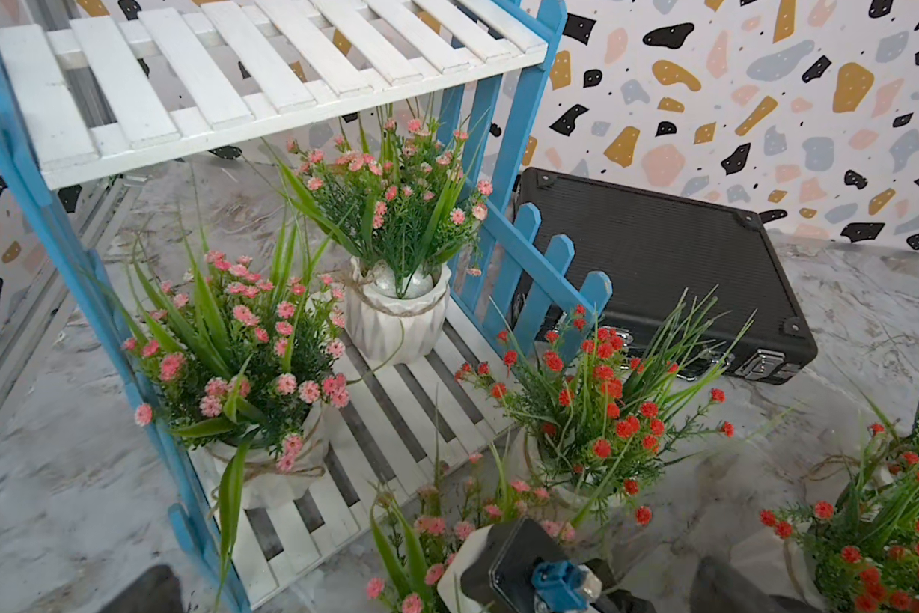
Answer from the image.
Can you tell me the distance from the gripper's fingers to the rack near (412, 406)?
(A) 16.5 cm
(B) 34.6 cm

B

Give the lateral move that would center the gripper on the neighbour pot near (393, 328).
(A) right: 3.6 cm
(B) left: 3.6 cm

B

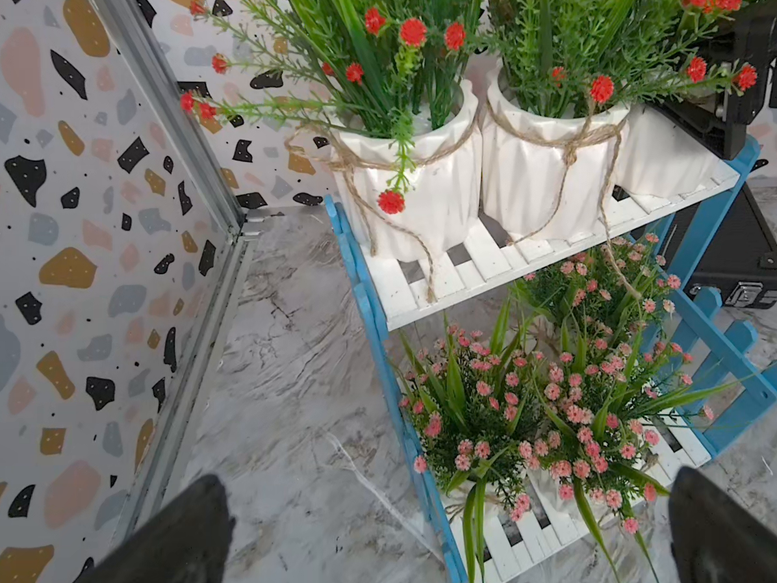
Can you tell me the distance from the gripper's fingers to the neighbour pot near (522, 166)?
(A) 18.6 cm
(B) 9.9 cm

A

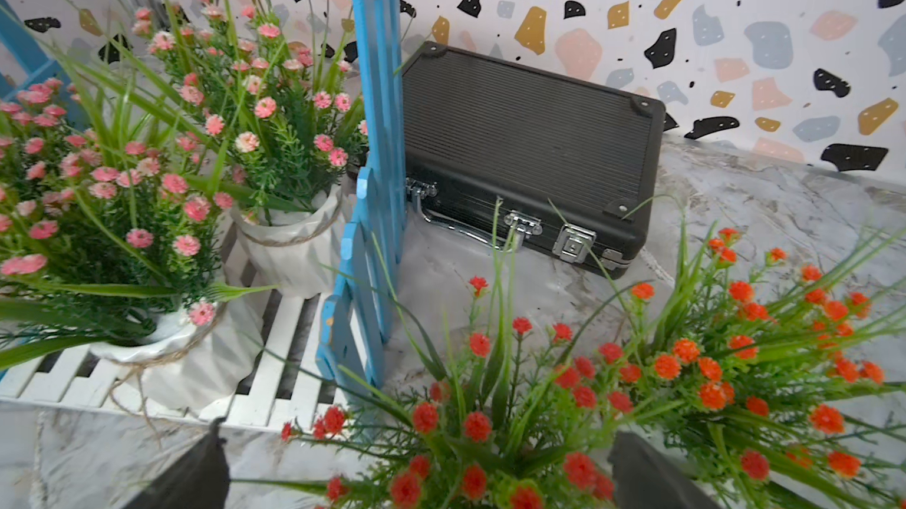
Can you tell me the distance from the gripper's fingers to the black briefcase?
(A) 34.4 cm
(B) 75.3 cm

A

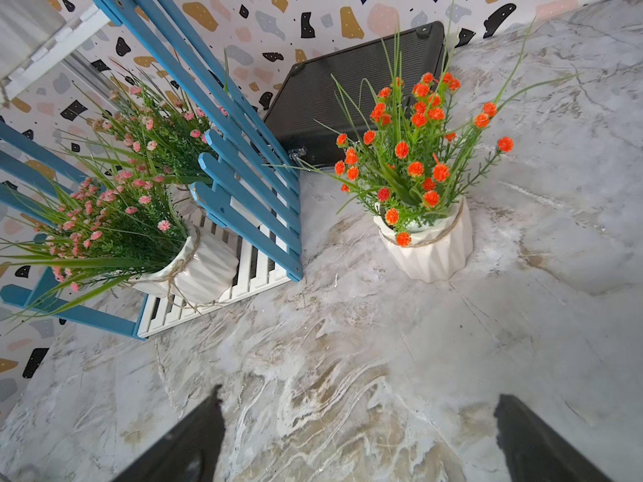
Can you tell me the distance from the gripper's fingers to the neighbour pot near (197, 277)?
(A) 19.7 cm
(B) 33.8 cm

B

